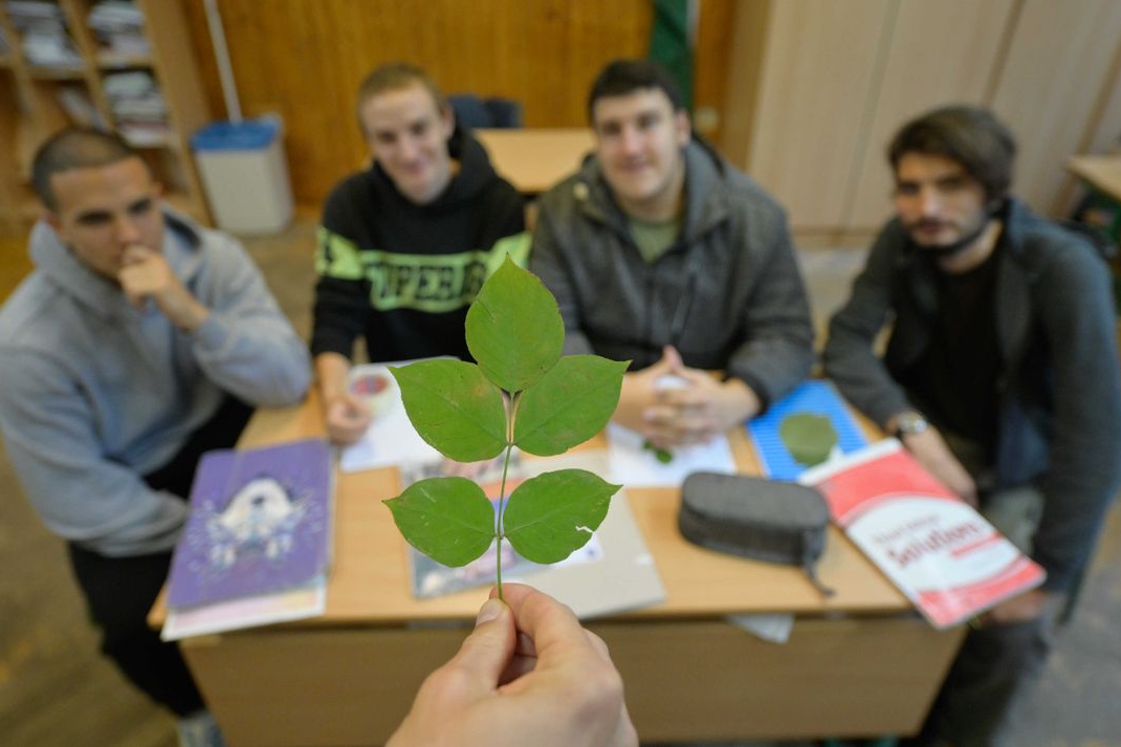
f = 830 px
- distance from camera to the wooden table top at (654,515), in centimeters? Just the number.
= 114.3
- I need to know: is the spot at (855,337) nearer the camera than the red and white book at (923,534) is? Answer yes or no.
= No.
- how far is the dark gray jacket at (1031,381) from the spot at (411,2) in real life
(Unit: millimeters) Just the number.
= 2567
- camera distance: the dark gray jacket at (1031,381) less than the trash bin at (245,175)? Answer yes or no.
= Yes.
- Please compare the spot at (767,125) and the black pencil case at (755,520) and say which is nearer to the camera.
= black pencil case at (755,520)
